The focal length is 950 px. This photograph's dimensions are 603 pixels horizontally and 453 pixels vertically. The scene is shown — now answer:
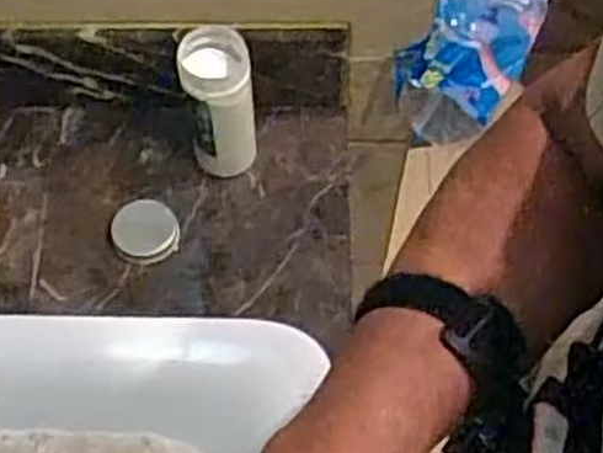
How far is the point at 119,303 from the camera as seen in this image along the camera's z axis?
32.85 inches

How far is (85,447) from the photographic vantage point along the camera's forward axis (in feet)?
2.337

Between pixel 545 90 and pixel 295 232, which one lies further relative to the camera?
pixel 295 232

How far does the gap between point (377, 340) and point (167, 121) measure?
1.888 feet

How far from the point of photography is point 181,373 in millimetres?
716

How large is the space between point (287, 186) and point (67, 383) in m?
0.281

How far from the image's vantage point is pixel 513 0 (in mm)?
971

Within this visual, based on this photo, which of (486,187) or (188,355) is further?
(188,355)

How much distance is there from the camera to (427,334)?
38.2 cm

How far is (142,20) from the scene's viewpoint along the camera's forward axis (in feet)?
2.737

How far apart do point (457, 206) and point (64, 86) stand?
0.568 meters

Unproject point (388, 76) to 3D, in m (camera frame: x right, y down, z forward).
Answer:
(0.082, -0.141, 0.897)

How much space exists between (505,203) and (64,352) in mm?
415

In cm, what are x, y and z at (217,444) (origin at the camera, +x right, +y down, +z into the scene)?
(-6.3, 16.4, 71.1)

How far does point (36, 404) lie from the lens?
71.6 centimetres

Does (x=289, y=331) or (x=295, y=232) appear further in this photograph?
(x=295, y=232)

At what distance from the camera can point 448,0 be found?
3.067 feet

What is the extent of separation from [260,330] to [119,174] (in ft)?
0.874

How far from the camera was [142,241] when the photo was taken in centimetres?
85.4

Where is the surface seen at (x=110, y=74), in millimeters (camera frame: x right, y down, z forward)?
(-176, -140, 889)

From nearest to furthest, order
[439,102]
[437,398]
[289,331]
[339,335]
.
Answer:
[437,398] → [289,331] → [339,335] → [439,102]

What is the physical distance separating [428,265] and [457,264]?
1.2 centimetres

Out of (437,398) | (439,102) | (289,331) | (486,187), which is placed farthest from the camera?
(439,102)
